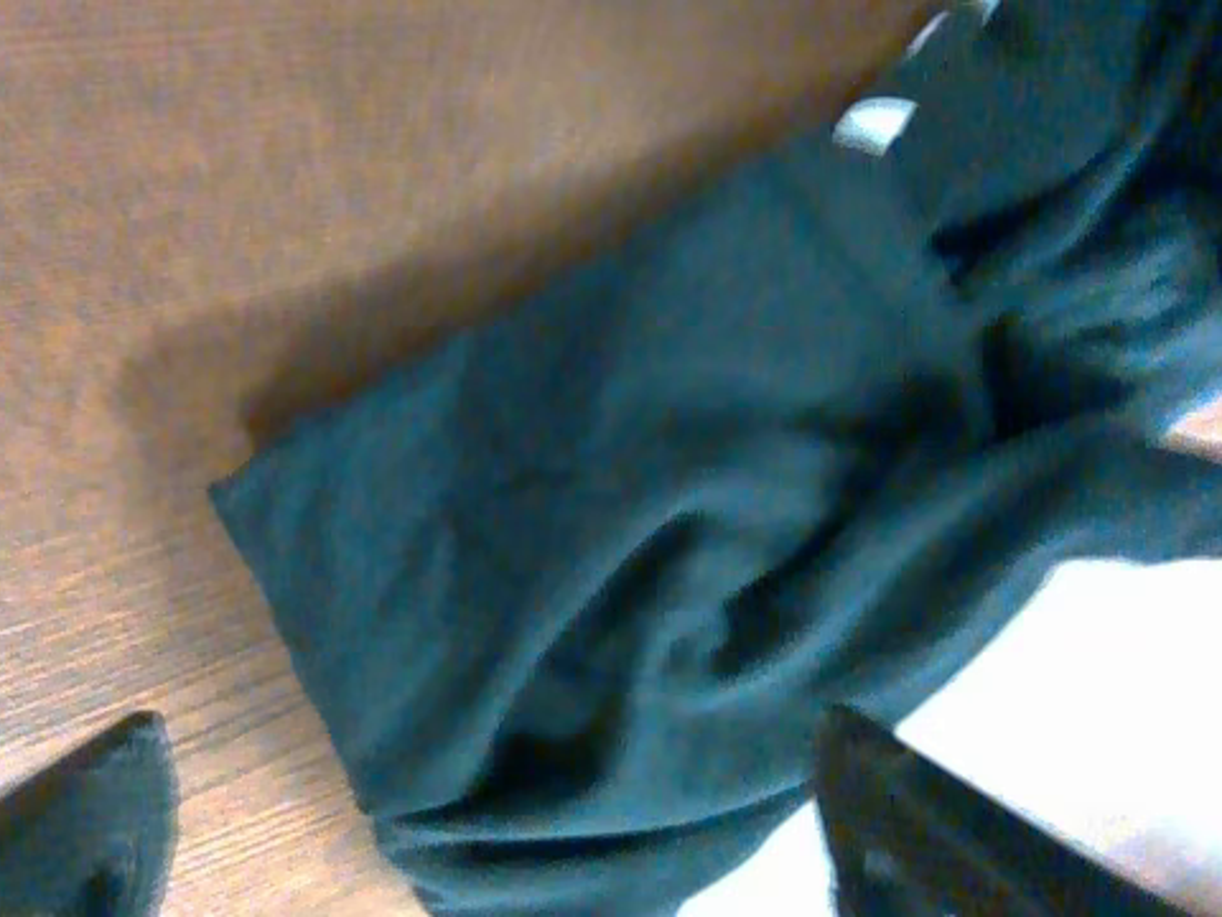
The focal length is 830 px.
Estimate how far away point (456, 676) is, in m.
0.165
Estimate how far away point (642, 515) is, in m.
0.168
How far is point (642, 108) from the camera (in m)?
0.218
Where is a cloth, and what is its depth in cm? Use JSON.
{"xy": [678, 520], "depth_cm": 17.5}
